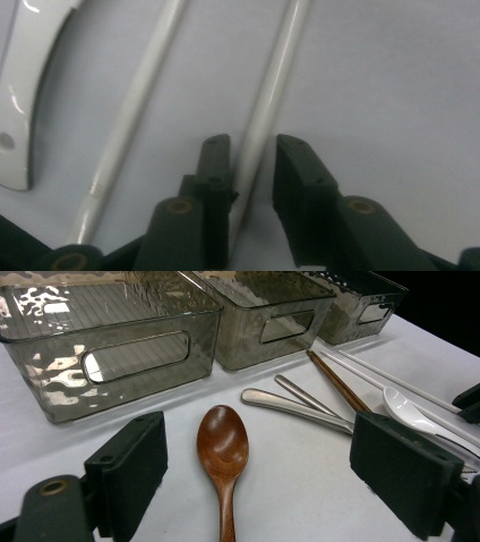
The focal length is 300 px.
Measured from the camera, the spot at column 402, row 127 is 11 cm away.
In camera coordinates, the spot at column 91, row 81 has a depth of 11 cm.
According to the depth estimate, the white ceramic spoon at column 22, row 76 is 9 cm from the camera.
